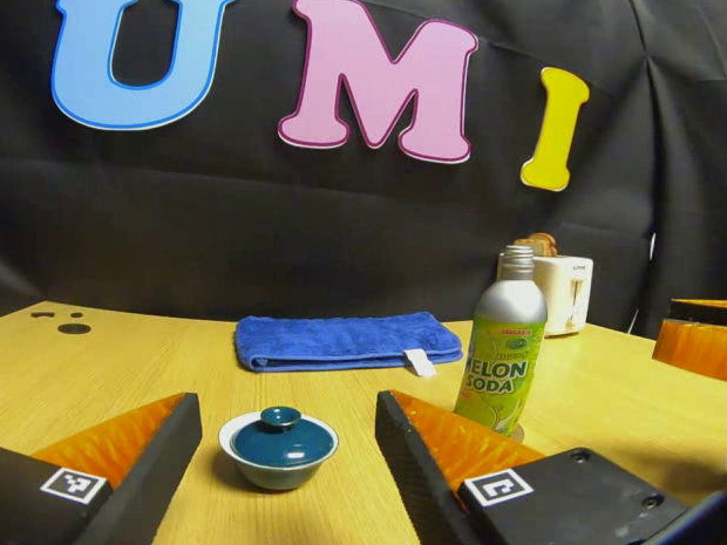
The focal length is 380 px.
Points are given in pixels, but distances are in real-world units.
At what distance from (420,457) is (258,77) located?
0.619m

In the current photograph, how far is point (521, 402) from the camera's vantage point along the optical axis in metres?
0.276

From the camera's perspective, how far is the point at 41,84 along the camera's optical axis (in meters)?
0.375

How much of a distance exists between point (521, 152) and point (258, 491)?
0.787 m

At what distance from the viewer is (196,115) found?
1.673ft

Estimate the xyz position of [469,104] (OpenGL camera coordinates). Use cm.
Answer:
(22.0, 35.8, -65.2)

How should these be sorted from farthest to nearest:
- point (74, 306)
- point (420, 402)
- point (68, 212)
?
point (74, 306)
point (68, 212)
point (420, 402)

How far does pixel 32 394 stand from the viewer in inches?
9.28

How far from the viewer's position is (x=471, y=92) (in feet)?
2.116

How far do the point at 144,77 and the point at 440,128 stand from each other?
0.530 m

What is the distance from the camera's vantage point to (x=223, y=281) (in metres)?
0.624

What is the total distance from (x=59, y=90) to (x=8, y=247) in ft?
1.101

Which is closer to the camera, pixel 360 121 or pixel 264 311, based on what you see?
pixel 360 121

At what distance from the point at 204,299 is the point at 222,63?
0.462 m

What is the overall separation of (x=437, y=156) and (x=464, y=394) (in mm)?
516

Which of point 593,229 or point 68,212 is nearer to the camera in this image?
point 68,212

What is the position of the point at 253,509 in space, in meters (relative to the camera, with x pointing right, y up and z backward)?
(-0.058, -0.171, -0.184)

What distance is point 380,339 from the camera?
53.5 cm

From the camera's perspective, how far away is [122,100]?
1.478 ft

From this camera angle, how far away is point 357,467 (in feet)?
0.823

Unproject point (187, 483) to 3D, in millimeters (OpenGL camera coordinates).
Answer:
(-107, -166, -196)

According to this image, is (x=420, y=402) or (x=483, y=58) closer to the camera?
(x=420, y=402)

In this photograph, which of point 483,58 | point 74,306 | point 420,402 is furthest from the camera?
point 483,58
